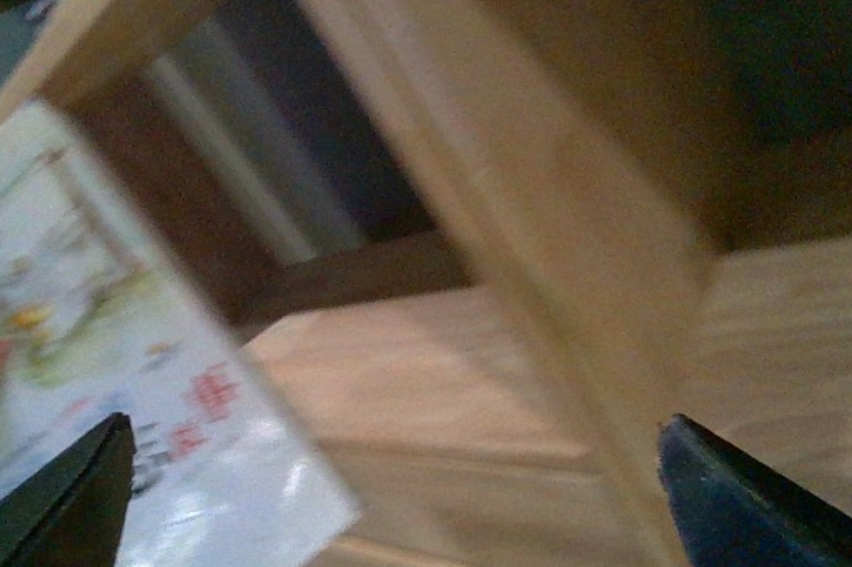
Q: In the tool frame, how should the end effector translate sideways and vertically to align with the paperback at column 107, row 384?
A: left 86 mm, then down 70 mm
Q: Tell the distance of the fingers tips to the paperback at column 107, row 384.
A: ~151 mm
